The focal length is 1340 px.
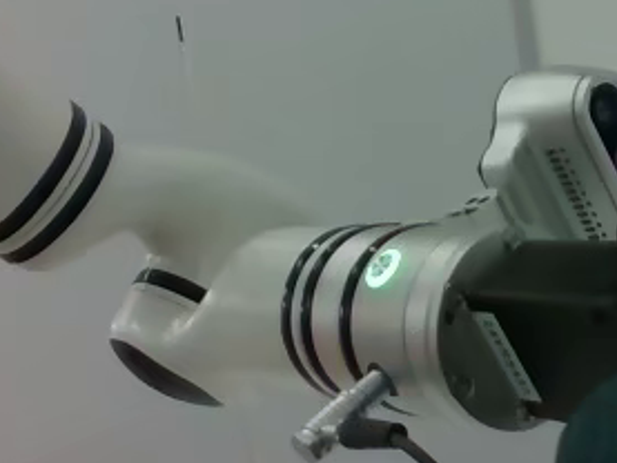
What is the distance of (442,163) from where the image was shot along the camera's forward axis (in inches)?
58.16

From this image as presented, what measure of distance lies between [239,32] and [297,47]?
6.4 centimetres

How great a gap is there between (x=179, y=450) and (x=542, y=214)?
1155 millimetres

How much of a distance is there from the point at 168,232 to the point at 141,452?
1062 millimetres

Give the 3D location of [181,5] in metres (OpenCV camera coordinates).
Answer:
(-0.134, -0.242, 1.464)

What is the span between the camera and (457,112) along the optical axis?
4.835 feet

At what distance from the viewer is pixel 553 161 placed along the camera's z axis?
1.269 ft

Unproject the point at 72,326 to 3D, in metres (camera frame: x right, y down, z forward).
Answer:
(-0.251, 0.101, 1.487)

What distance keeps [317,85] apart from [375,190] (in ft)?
0.427

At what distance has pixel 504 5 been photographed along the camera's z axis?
1.466 metres

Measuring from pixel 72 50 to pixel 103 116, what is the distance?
0.077 m

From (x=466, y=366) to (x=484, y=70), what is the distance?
1146 mm

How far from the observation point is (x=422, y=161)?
1.477 metres

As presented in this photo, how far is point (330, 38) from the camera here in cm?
146.8

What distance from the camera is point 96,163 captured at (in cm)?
45.9

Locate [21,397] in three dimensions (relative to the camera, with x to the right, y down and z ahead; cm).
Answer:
(-30.4, 17.7, 149.2)

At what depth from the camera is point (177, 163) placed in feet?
1.547

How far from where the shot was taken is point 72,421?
1.495 metres
